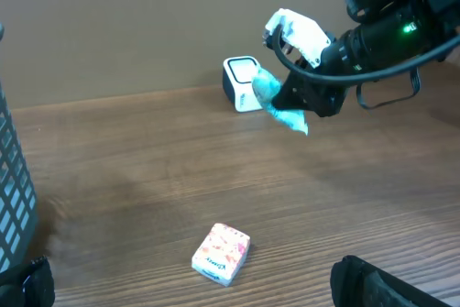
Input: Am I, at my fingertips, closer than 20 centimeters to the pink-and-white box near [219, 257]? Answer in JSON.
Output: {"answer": false}
